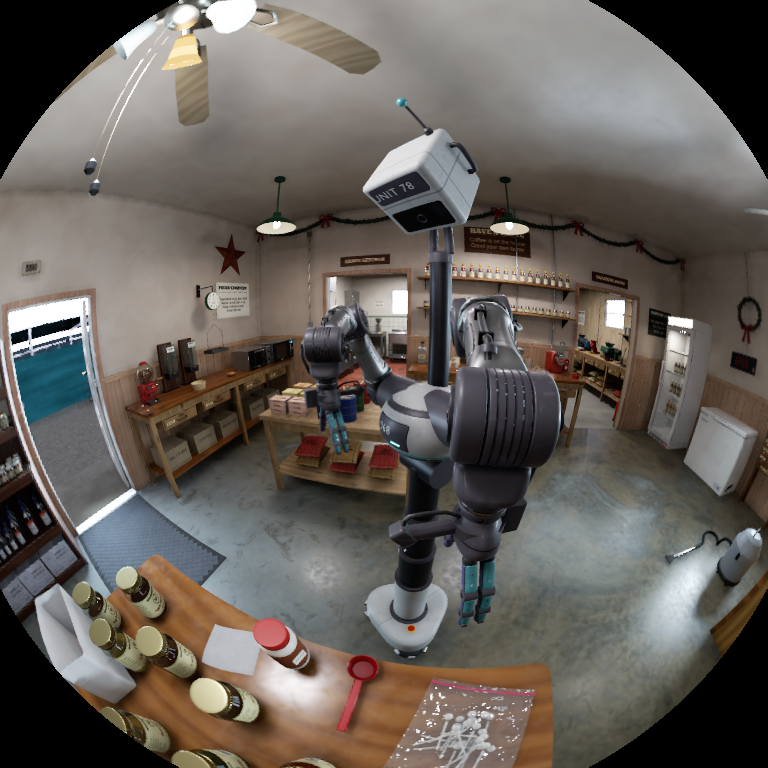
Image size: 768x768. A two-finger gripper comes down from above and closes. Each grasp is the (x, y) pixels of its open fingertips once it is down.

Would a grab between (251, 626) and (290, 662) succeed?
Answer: Yes

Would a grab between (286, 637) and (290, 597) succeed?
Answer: No

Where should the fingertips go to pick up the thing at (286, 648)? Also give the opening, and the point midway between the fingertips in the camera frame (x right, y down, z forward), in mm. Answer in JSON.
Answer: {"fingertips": [[259, 653], [296, 627]], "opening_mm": 79, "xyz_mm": [-159, 385, 233]}

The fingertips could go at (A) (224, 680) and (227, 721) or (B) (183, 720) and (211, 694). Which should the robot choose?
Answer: A

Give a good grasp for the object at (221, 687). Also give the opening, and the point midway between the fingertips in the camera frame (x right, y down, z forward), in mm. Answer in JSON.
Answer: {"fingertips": [[214, 720], [222, 678]], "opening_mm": 81, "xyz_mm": [-231, 440, 107]}

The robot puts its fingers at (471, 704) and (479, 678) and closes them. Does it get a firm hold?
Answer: Yes

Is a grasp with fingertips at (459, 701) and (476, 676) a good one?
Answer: Yes

